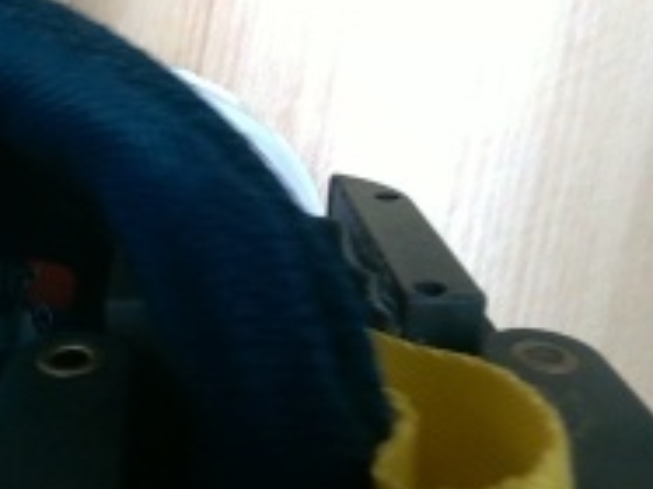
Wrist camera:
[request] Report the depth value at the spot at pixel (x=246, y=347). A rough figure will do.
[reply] around 7 centimetres
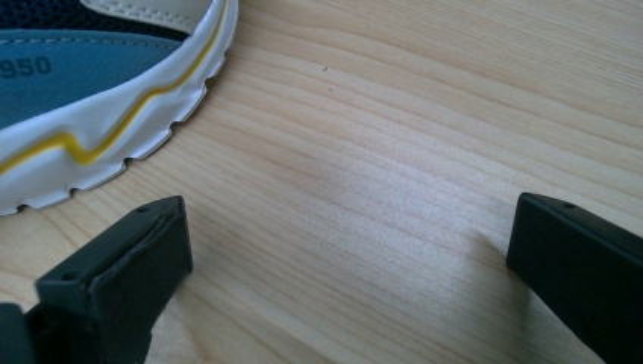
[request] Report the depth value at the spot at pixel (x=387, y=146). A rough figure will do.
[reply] around 12 centimetres
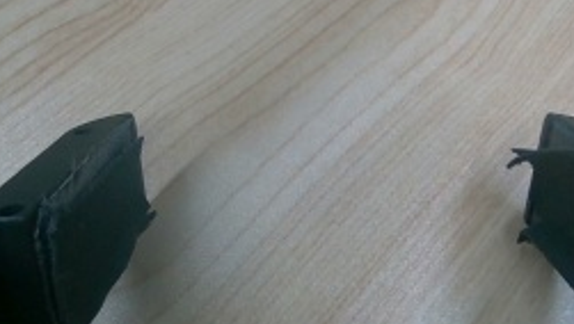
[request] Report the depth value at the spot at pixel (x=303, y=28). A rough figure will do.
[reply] around 13 centimetres
